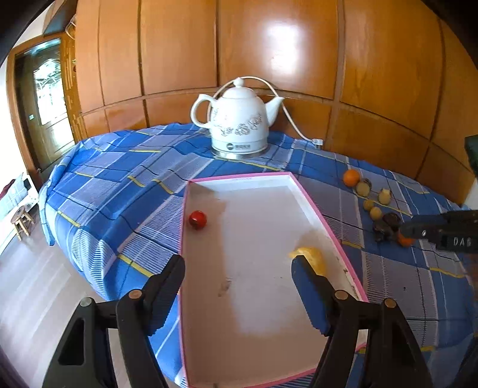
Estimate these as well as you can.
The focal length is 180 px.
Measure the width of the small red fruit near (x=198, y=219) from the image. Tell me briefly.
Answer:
Looks like 26 millimetres.
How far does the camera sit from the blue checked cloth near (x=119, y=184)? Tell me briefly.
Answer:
Roughly 336 millimetres.
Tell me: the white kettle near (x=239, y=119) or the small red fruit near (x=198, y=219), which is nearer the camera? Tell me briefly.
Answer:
The small red fruit.
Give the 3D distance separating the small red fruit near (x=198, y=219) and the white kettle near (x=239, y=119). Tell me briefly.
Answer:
I get 259 millimetres.
